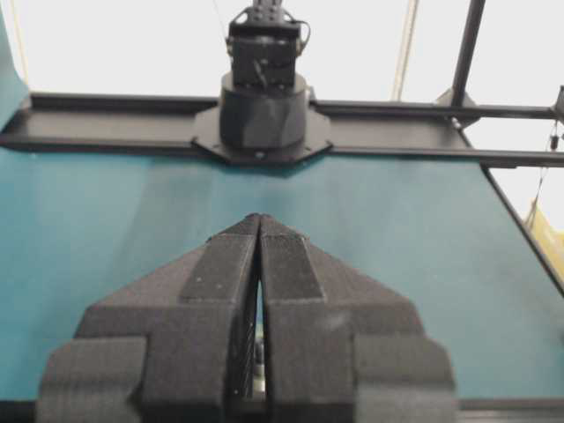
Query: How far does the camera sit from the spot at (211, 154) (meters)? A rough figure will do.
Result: about 0.74m
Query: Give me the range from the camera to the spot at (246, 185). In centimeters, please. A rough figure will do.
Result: about 69cm
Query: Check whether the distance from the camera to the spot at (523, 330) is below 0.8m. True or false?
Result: true
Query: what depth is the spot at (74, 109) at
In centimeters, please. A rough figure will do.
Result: about 89cm
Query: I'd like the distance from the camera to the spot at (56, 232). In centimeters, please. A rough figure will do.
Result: about 60cm
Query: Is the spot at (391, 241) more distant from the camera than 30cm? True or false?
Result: true
